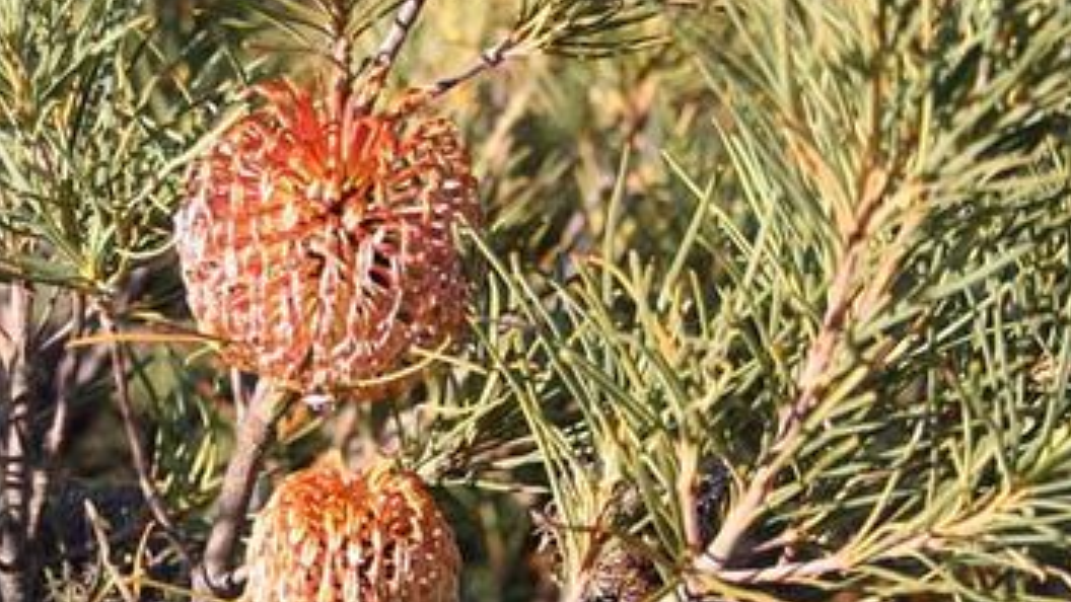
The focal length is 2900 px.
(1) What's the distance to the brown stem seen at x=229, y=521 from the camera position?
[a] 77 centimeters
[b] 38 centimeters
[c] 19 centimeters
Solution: [a] 77 centimeters
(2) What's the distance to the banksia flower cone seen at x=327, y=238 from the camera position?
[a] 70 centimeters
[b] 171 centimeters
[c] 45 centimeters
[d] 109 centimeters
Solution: [a] 70 centimeters
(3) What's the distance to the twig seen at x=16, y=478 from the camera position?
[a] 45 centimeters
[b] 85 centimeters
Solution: [b] 85 centimeters
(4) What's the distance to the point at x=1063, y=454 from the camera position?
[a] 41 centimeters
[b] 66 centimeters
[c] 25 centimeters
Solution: [b] 66 centimeters
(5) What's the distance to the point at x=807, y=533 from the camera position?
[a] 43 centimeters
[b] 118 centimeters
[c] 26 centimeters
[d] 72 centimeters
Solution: [d] 72 centimeters
